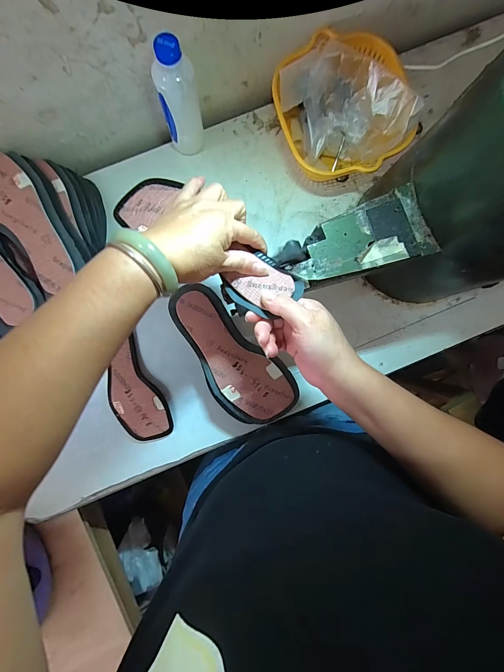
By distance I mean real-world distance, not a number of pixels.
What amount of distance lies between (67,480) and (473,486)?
1.884 ft

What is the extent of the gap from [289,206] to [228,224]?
0.29 meters

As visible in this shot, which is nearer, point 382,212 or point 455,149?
point 455,149

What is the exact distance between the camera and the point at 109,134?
50.5cm

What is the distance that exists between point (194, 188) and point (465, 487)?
392 millimetres

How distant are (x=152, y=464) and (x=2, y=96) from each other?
558mm

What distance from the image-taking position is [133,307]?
25.1cm

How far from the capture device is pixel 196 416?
0.54m

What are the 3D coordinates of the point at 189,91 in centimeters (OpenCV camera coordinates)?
(-8.6, -33.7, 42.8)

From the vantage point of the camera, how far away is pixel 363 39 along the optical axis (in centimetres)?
48.2

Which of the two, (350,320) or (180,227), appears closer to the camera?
(180,227)

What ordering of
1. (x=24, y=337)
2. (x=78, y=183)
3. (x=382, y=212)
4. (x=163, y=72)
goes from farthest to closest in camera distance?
(x=78, y=183) > (x=163, y=72) > (x=382, y=212) > (x=24, y=337)

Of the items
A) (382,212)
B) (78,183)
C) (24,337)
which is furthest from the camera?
(78,183)

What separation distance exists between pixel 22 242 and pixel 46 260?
4.4cm

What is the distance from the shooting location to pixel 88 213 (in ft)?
1.60

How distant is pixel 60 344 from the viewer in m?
0.21

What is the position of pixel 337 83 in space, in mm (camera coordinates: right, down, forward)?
(133, -393, 484)

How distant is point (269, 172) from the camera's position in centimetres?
55.0

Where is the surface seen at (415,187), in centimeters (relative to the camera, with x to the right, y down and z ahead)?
(19.0, -17.3, 36.1)

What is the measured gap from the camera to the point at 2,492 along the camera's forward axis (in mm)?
194

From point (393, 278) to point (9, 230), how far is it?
60.0 centimetres

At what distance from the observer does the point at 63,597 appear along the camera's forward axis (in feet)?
1.87
